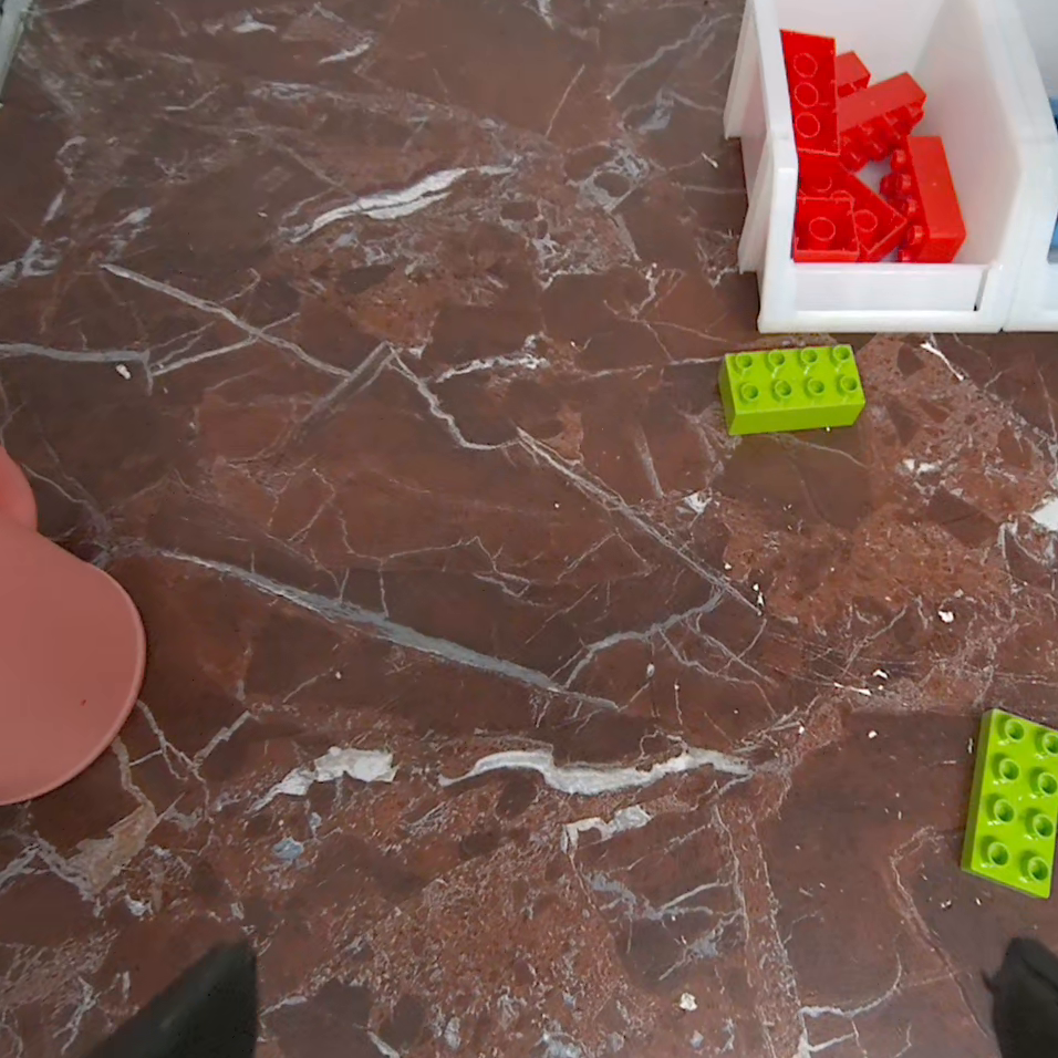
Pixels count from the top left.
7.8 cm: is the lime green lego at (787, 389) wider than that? no
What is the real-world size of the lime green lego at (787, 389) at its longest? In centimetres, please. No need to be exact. 7
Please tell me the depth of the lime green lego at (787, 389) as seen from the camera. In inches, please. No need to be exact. 14
